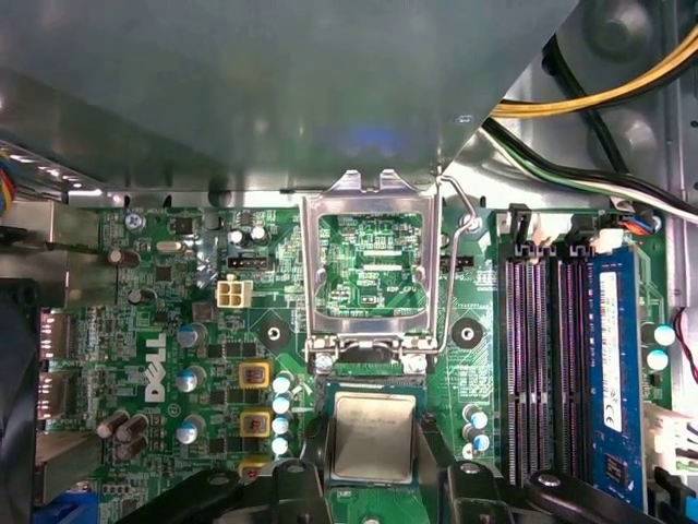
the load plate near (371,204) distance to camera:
14.8cm.
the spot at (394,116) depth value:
10.5cm.
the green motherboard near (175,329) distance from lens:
17.0cm.
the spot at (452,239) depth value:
16.9cm.
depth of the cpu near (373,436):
15.9cm.
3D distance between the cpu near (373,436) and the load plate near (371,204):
8.4cm.
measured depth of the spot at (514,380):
16.4cm.
